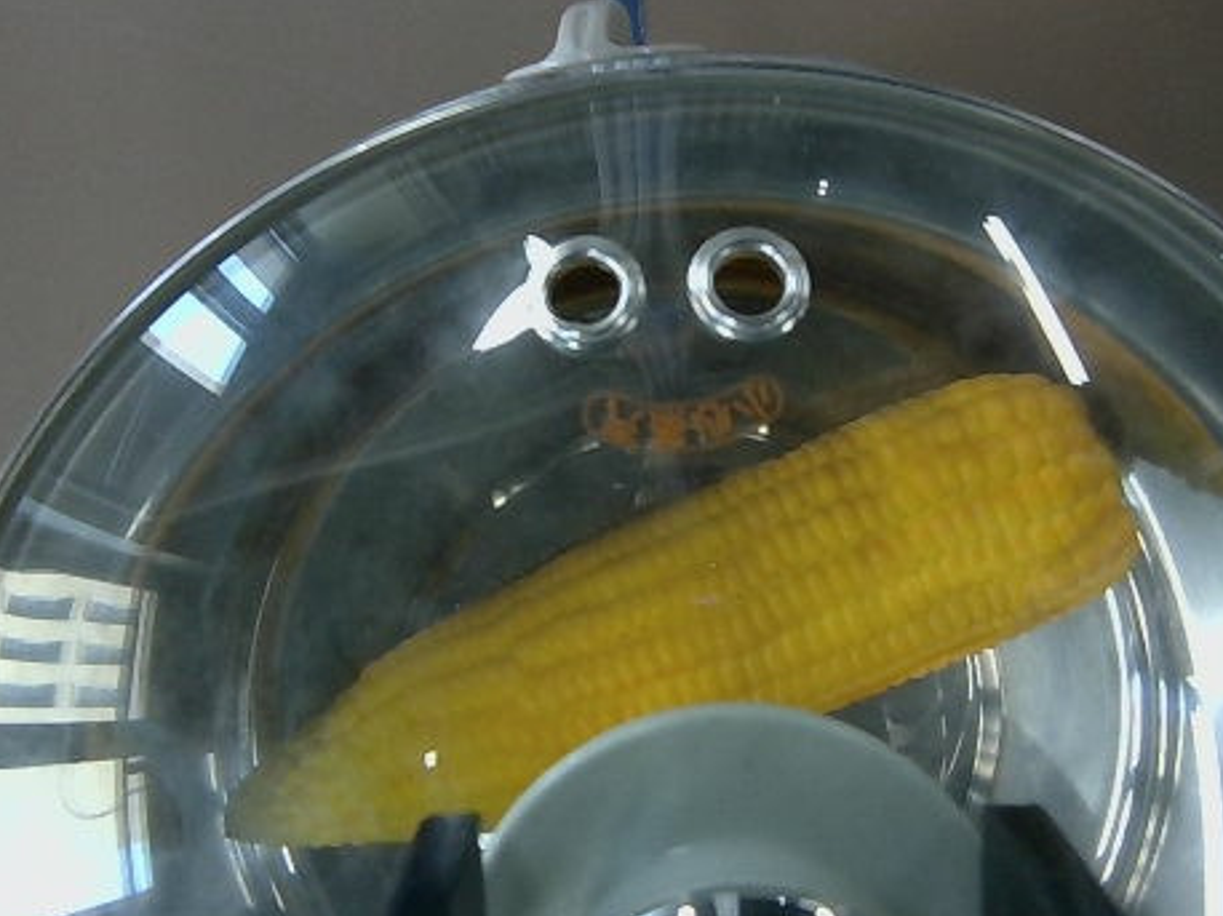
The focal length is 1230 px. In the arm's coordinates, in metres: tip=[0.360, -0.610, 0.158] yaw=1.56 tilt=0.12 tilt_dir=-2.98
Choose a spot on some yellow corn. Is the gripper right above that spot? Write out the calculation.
Yellow corn: pixel (959, 516)
Going straight down, the gripper lands at: (729, 867)
Offset right in the picture: about 0.044 m
Offset up in the picture: about 0.041 m
Picture right, in the arm's axes = (cos(yaw), sin(yaw)) = (cos(1.56), sin(1.56)) = (0.011, 1.000)
Picture up, in the arm's axes = (-sin(yaw), cos(yaw)) = (-1.000, 0.011)
Move = offset right * picture right + offset up * picture up = 0.044 * (0.011, 1.000) + 0.041 * (-1.000, 0.011) = (-0.041, 0.044) m
Goal = tip + move = (0.360, -0.610) + (-0.041, 0.044) = (0.319, -0.566) m
Length of the move = sqrt((-0.041)^2 + 0.044^2) = 0.060 m
Lined up (within 0.02 m)? 0.060 >= 0.02, so no
